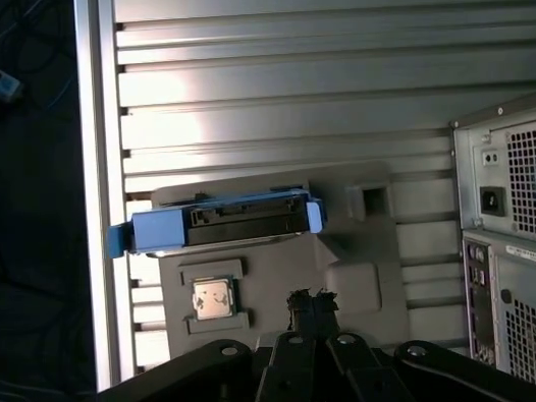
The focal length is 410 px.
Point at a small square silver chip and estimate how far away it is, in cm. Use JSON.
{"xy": [212, 297], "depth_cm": 34.7}
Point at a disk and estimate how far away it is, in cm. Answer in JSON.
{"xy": [224, 223], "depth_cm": 21.7}
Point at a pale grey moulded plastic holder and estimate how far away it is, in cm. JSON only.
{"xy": [366, 269], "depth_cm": 22.8}
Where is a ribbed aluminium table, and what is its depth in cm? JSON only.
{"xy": [314, 48], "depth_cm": 37.6}
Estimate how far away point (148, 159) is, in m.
0.368
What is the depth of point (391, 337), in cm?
36.5
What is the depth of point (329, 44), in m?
0.377
